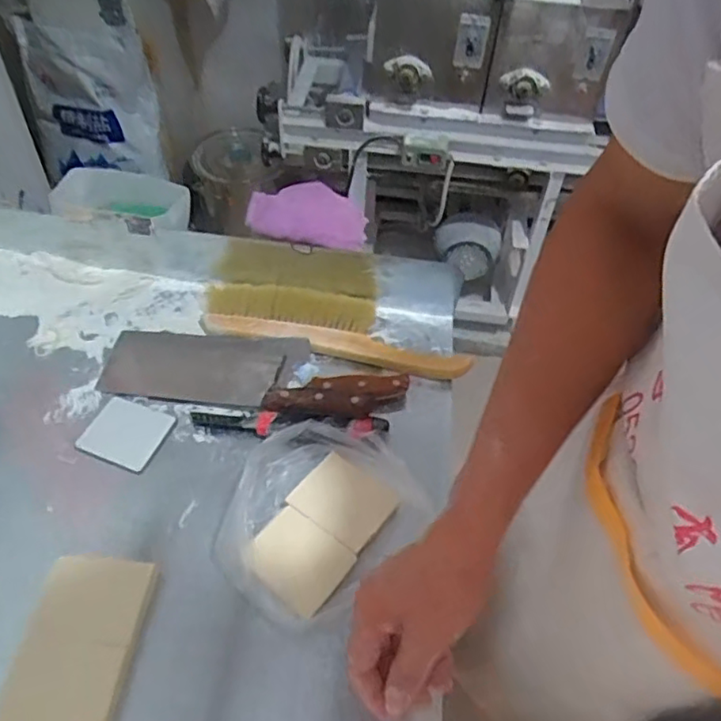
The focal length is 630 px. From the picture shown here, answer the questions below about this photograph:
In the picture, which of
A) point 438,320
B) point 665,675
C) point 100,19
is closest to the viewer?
point 665,675

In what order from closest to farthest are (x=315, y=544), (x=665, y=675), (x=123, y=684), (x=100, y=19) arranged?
(x=665, y=675) < (x=123, y=684) < (x=315, y=544) < (x=100, y=19)

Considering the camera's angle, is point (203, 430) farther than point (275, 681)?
Yes

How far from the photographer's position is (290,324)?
80.0 centimetres

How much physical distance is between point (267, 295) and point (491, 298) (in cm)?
128.7

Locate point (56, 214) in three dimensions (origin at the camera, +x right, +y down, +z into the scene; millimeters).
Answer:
(-393, -188, 812)

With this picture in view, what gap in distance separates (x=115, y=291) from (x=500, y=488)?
0.635 metres

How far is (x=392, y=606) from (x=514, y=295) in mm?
1650

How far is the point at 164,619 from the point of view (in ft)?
1.835

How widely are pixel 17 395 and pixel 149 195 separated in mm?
340

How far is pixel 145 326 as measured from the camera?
814 mm

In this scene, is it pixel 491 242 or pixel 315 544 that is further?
pixel 491 242

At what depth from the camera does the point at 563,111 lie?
1.459m

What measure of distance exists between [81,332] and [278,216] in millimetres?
293

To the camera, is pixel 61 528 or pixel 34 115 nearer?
pixel 61 528

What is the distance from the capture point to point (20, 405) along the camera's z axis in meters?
0.715

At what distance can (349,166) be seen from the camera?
164.6 centimetres

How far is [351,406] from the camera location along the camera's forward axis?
0.705 meters

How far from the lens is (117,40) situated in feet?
5.655

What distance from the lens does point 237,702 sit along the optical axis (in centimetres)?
52.4

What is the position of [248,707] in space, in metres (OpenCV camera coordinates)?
(-0.094, 0.294, 0.524)

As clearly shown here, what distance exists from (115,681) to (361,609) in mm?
246

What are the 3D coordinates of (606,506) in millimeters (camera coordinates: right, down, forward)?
(175, 103, 442)
